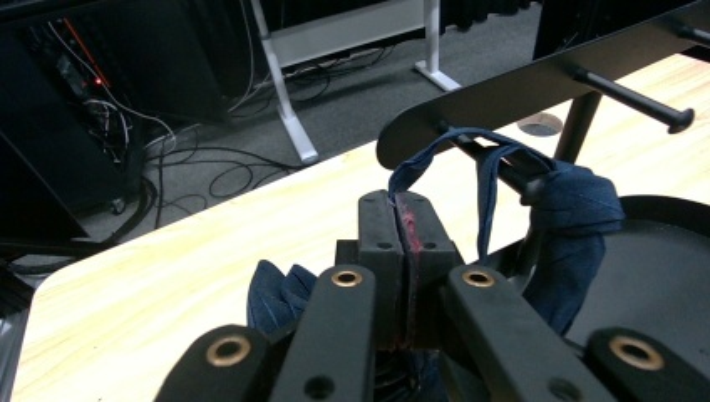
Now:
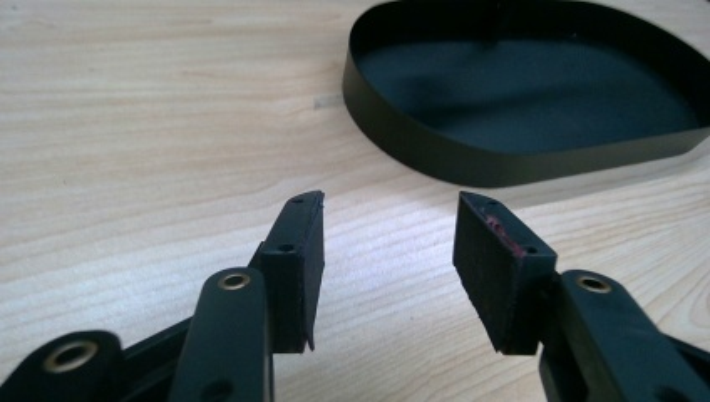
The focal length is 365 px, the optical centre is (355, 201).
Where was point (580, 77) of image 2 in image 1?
[636, 293]
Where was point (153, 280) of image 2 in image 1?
out of view
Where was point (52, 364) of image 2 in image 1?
on the gripper
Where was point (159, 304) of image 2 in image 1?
out of view
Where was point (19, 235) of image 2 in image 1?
out of view
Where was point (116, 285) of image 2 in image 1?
out of view
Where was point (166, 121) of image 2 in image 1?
out of view
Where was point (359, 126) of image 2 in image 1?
out of view
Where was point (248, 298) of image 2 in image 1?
on the gripper
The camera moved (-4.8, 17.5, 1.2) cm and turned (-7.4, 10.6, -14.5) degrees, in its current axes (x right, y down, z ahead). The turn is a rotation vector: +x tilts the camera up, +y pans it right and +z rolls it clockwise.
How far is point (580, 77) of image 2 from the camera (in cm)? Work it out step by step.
In image 1: (636, 293)
Lens distortion: small
Without the rotation = (636, 293) rotated by (7.4, -10.6, 14.5) degrees = (514, 288)
Shift in y = 288 - 77 = 211 px
Pixels from centre = 288 - 201 = 87 px
Depth = (focal length × move down - pixels from centre × move ahead) / shift = (365 × 17.5 - 87 × 1.2) / 211 = (6387.5 - 104.4) / 211 = 6283.1 / 211 = 29.8 cm
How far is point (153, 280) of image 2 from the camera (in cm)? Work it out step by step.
In image 1: out of view, so can't triangulate
Depth ≈ 14.3 cm
